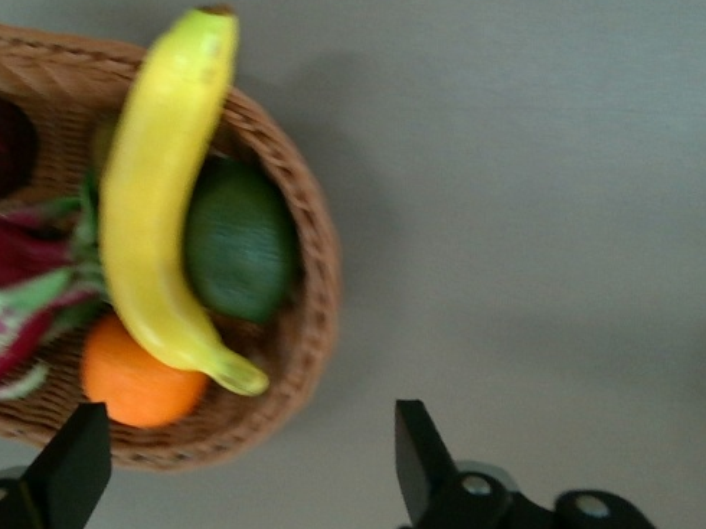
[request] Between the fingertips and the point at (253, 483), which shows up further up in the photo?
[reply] the fingertips
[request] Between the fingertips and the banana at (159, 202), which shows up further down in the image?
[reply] the fingertips
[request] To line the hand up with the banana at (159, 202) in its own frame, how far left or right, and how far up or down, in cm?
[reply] left by 5.2, up by 5.2
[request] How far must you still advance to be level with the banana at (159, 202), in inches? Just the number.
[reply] 4.6
